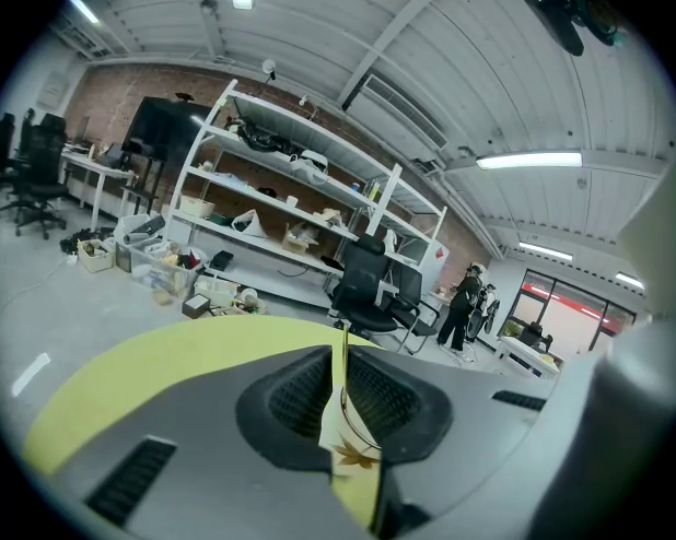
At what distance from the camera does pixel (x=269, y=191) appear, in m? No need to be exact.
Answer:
~1.6 meters
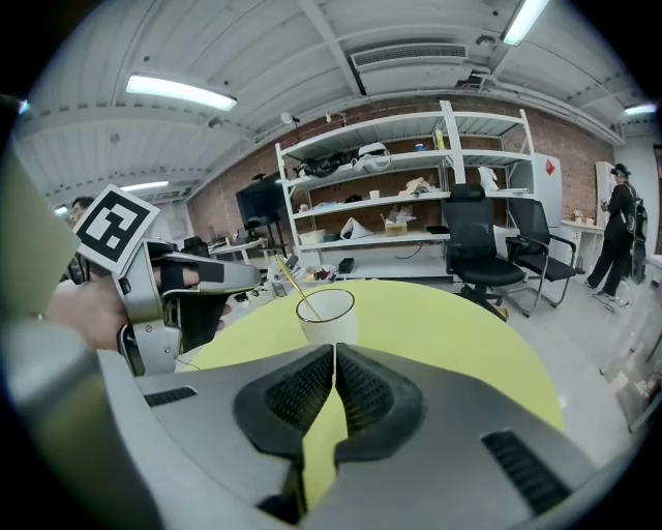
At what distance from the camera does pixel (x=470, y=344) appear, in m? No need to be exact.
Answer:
~0.2 meters
